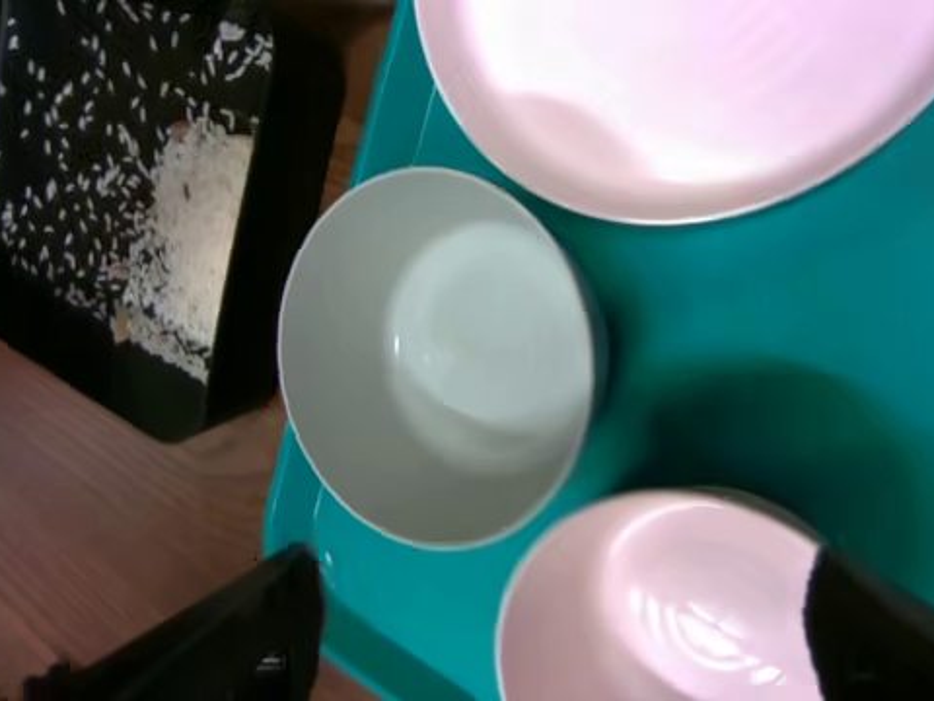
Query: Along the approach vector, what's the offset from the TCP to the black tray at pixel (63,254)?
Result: Approx. 26.0 cm.
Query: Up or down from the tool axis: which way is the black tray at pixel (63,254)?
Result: Down.
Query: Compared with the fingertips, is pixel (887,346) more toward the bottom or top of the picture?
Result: Top.
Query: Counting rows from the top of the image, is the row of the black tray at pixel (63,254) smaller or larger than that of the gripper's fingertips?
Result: Smaller.
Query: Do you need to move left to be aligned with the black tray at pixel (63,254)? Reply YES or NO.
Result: YES
